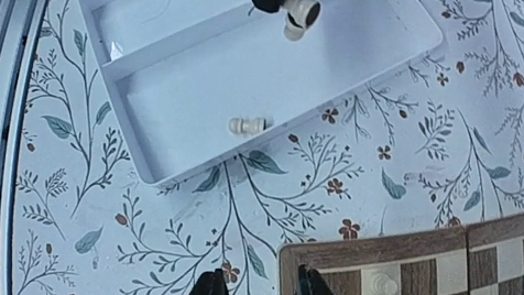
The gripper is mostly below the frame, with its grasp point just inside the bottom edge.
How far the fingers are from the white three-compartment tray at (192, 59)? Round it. It's 24 centimetres.
